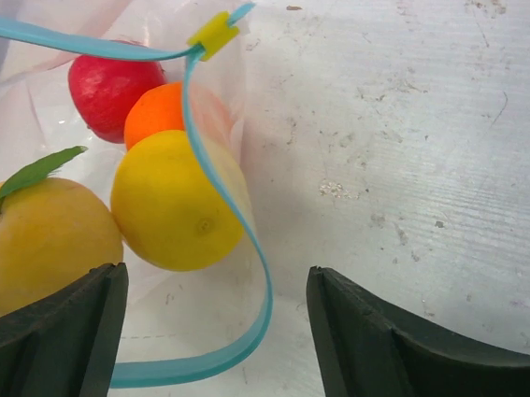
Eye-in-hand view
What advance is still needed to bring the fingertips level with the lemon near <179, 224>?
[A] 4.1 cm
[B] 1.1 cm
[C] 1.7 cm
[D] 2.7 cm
[A] 4.1 cm
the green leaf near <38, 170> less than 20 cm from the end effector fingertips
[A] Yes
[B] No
[A] Yes
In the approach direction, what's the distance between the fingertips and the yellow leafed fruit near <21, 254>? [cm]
1.6 cm
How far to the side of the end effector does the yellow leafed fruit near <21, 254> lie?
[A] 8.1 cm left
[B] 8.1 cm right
[A] 8.1 cm left
